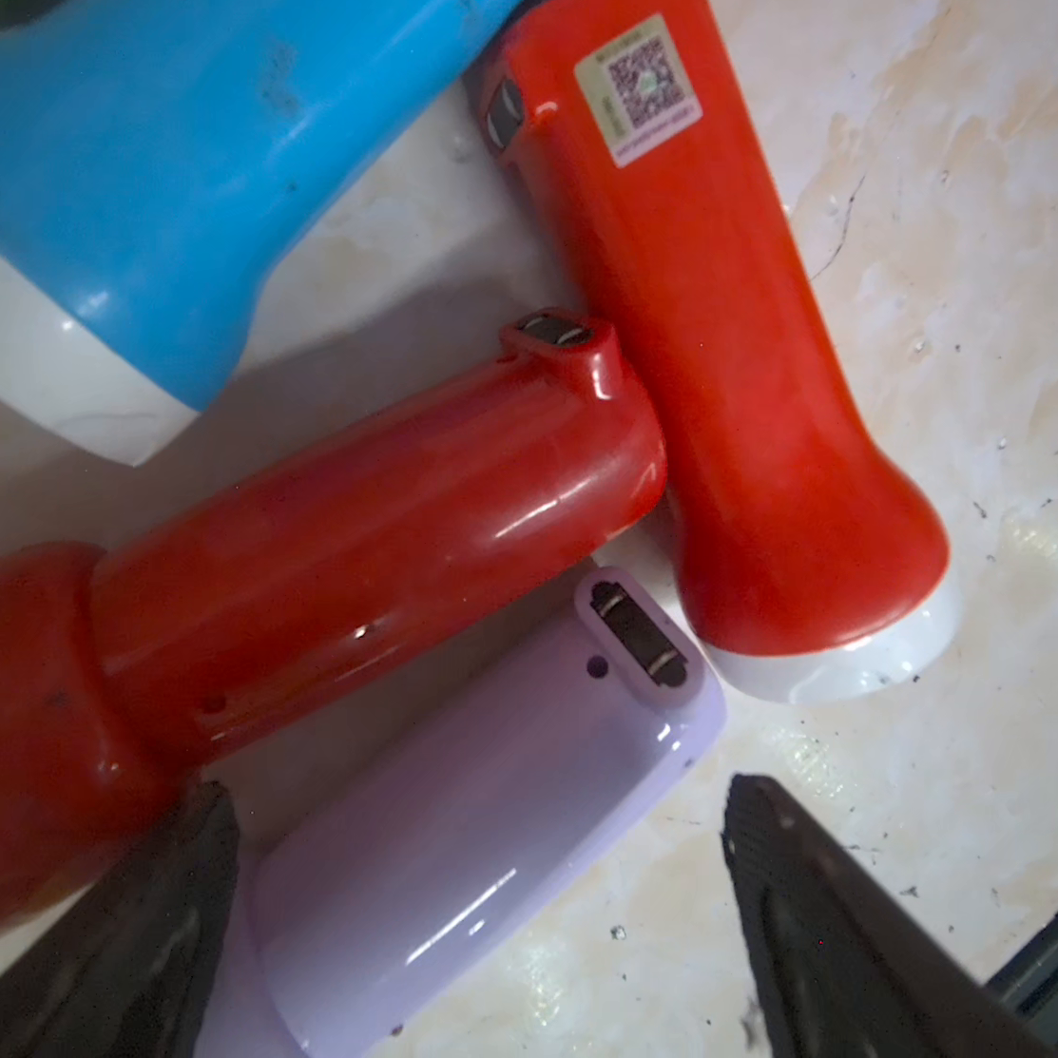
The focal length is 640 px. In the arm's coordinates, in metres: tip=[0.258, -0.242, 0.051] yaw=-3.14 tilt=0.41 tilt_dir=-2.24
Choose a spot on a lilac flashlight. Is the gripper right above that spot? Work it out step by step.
Lilac flashlight: pixel (442, 864)
Going straight down, the gripper lands at: (464, 794)
Error right in the picture ≈ -0.004 m
Error up in the picture ≈ -0.010 m
Picture right, in the arm's axes = (cos(yaw), sin(yaw)) = (cos(-3.14), sin(-3.14)) = (-1.000, -0.002)
Picture up, in the arm's axes = (-sin(yaw), cos(yaw)) = (0.002, -1.000)
Move = error right · picture right + error up · picture up = -0.004 · (-1.000, -0.002) + (-0.010) · (0.002, -1.000) = (0.004, 0.010) m
New position = tip + move = (0.258, -0.242) + (0.004, 0.010) = (0.262, -0.232) m
Distance to move = √(0.004² + 0.010²) = 0.011 m
Lined up (within 0.02 m)? 0.011 < 0.02, so yes
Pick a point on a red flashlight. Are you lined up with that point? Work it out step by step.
Red flashlight: pixel (109, 669)
Going straight down, the gripper lands at: (464, 794)
Error right in the picture ≈ -0.049 m
Error up in the picture ≈ 0.027 m
Picture right, in the arm's axes = (cos(yaw), sin(yaw)) = (cos(-3.14), sin(-3.14)) = (-1.000, -0.002)
Picture up, in the arm's axes = (-sin(yaw), cos(yaw)) = (0.002, -1.000)
Move = error right · picture right + error up · picture up = -0.049 · (-1.000, -0.002) + 0.027 · (0.002, -1.000) = (0.049, -0.027) m
New position = tip + move = (0.258, -0.242) + (0.049, -0.027) = (0.307, -0.269) m
Distance to move = √(0.049² + (-0.027)²) = 0.056 m
Lined up (within 0.02 m)? 0.056 ≥ 0.02, so no
